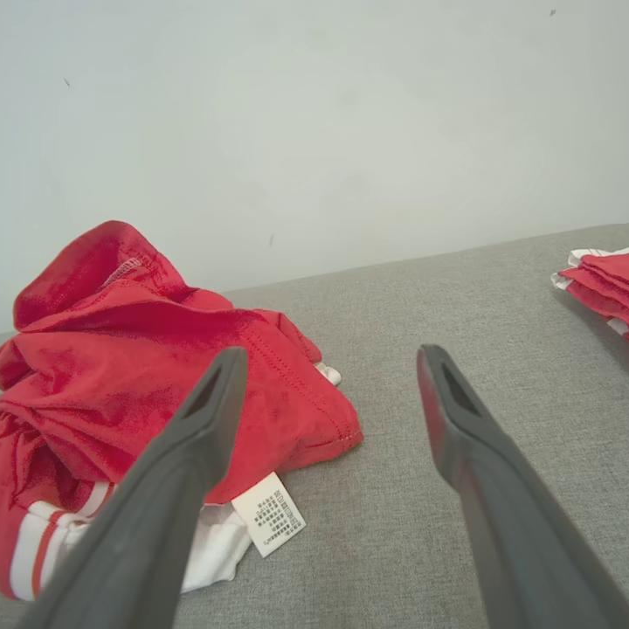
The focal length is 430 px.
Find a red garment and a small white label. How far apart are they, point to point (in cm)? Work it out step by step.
Red garment: pixel (96, 372), depth ≈ 19.6 cm
Small white label: pixel (263, 505), depth ≈ 21.3 cm
Offset across the image ≈ 10.1 cm
Depth offset = 21.3 − 19.6 = 1.7 cm
Distance = √(offset across the image² + depth offset²) = √(10.1² + 1.7²) = 10.2 cm
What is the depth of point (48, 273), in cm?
23.7
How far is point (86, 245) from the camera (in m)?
0.256
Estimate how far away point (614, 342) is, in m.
0.281
